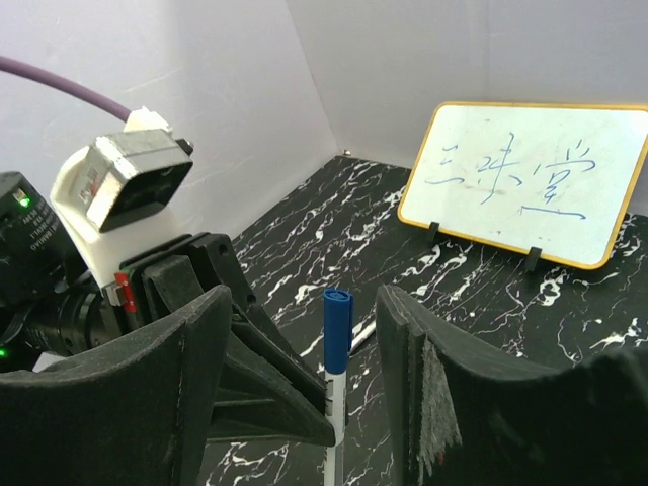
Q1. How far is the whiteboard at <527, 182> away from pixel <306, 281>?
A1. 0.358 metres

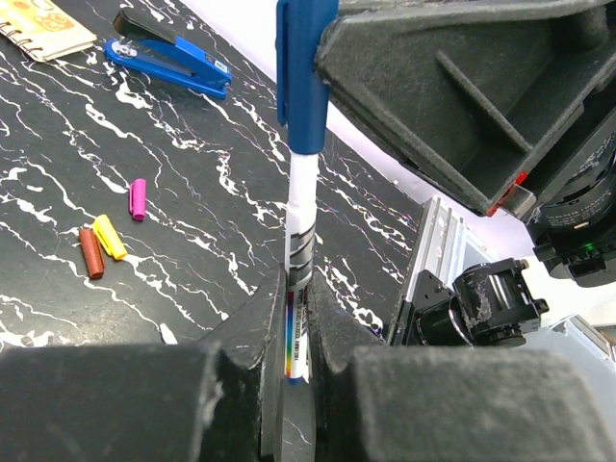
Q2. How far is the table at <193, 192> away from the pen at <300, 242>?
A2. 0.313 metres

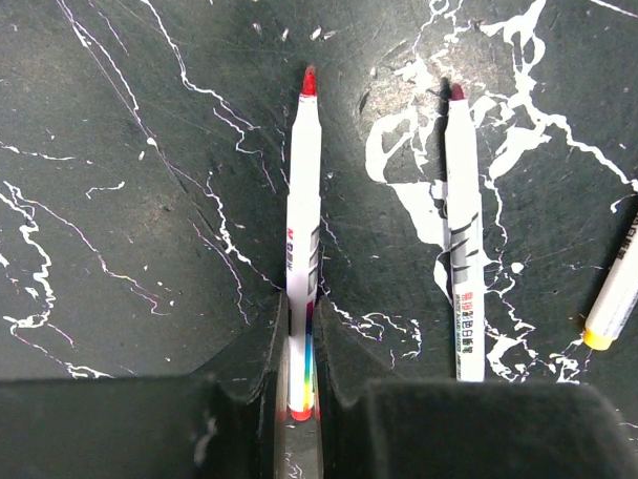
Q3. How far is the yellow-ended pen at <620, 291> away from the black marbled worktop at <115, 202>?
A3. 0.171 metres

